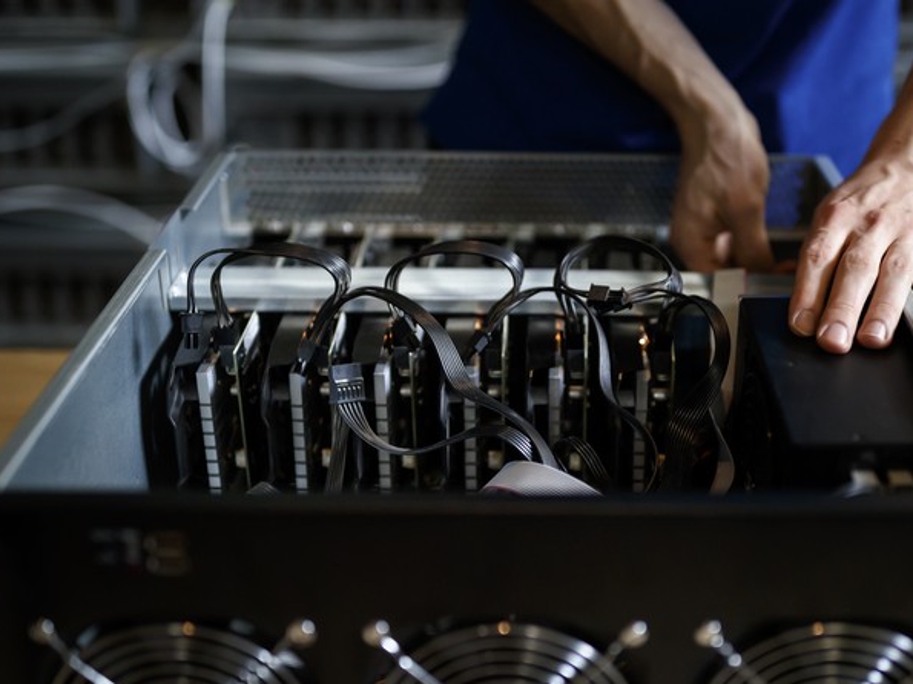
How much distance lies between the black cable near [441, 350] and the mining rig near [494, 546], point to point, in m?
It's about 0.198 metres.

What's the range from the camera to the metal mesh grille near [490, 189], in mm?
1275 millimetres.

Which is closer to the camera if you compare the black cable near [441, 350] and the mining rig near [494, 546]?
The closer one is the mining rig.

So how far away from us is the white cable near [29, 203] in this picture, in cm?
Depth: 199.5 centimetres.

